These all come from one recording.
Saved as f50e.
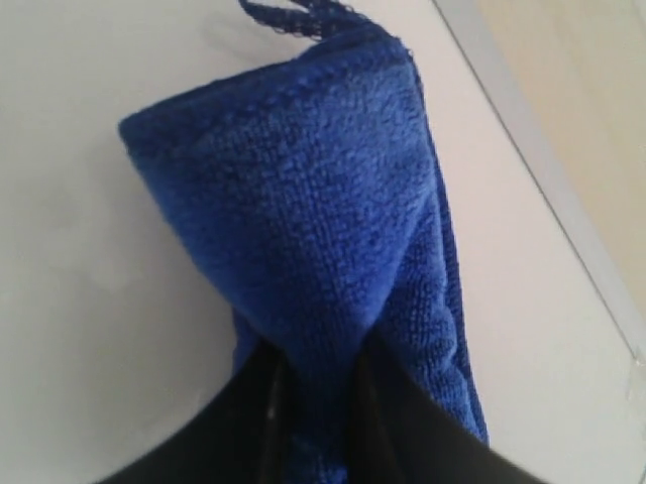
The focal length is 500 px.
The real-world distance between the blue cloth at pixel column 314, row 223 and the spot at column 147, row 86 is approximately 6.1 centimetres.
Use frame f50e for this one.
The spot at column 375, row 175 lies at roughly 9.1 centimetres from the camera.
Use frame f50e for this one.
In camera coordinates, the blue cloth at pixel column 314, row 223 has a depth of 8.6 centimetres.
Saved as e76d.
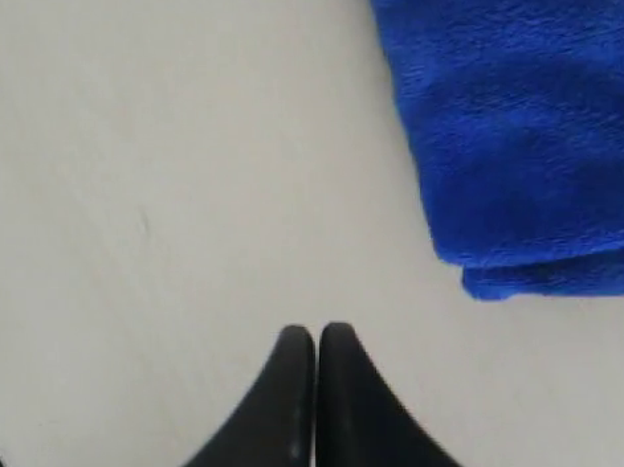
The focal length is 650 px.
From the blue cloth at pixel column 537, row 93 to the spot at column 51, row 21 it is 15.7 centimetres.
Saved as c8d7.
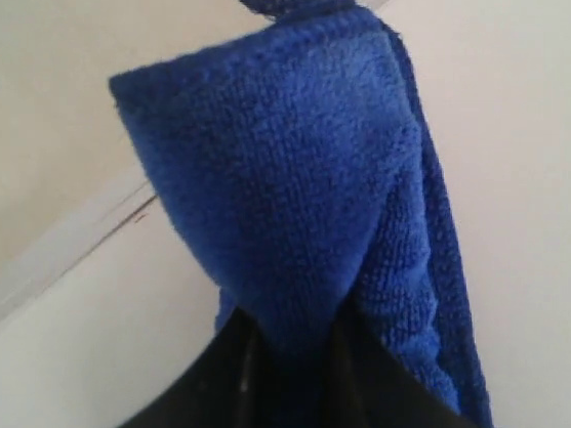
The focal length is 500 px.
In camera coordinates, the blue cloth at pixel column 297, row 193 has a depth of 8.7 centimetres.
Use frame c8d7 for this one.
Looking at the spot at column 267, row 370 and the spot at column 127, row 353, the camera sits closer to the spot at column 267, row 370.
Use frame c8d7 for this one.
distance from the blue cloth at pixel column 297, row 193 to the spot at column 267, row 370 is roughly 3.4 centimetres
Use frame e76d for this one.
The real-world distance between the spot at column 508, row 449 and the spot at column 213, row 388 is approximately 11.1 centimetres.
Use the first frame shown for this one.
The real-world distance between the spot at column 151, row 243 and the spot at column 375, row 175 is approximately 6.0 centimetres.
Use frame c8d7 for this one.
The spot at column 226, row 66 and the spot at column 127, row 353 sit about 10.0 centimetres from each other.
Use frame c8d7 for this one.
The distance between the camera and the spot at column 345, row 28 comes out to 8.5 centimetres.
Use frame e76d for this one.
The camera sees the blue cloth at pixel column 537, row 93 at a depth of 16.0 centimetres.
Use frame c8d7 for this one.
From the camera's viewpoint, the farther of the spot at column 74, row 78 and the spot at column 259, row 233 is the spot at column 74, row 78.
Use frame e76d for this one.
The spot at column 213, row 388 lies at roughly 25.7 centimetres from the camera.
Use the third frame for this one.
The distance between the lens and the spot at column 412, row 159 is 10.0 centimetres.
